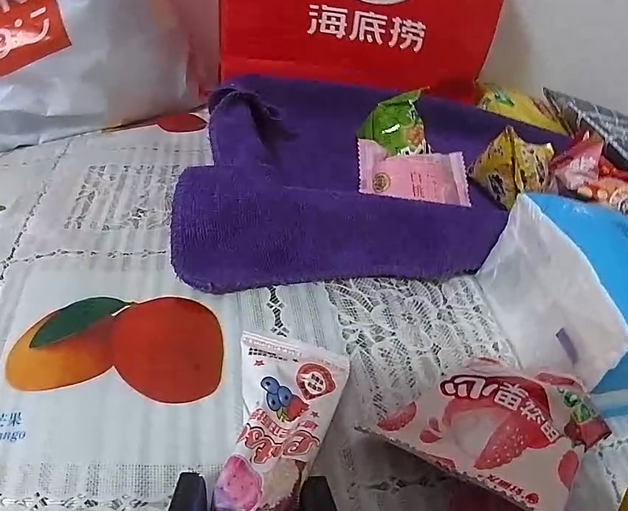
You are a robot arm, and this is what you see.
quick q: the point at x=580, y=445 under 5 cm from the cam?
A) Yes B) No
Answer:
B
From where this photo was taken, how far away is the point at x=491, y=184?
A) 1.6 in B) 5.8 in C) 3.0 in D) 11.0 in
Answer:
D
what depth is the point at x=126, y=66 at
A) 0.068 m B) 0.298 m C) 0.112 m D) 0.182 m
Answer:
B
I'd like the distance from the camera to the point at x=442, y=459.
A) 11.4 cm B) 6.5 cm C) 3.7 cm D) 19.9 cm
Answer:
A
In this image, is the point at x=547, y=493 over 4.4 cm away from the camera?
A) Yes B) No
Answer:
A
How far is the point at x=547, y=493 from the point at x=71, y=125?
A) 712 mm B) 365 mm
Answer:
B
